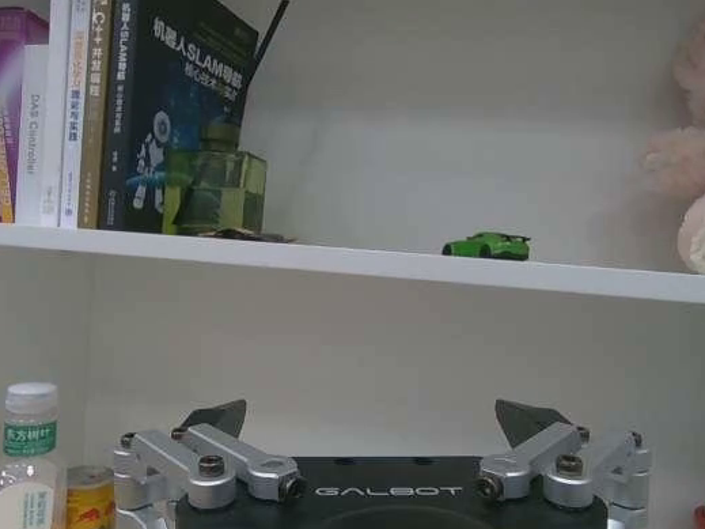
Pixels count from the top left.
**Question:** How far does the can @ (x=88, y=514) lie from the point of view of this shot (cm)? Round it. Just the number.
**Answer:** 51

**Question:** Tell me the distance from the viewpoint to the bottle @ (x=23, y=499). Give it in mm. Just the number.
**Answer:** 432

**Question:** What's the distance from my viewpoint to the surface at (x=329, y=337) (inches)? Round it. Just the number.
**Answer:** 24

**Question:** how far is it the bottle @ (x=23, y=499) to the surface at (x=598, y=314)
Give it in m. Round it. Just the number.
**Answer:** 0.58

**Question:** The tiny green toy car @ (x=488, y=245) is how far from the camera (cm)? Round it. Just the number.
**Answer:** 42

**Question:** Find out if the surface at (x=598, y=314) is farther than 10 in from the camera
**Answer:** Yep

